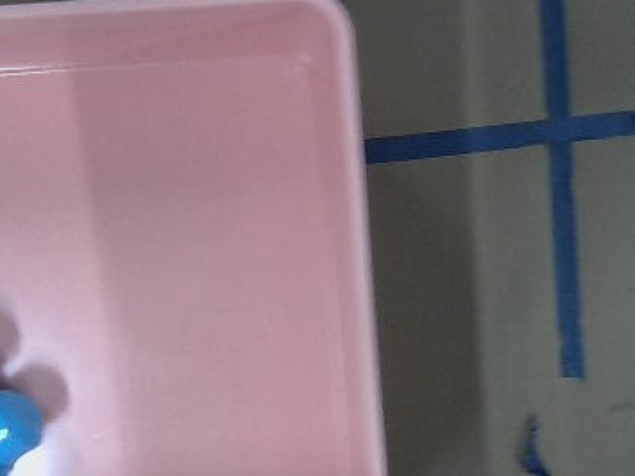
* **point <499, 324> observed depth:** 0.35 metres
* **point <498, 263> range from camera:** 0.34 metres
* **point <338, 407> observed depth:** 0.35 metres
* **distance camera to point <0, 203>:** 0.33 metres
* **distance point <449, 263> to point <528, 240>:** 0.03 metres
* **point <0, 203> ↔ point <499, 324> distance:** 0.21 metres
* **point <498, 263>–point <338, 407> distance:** 0.09 metres
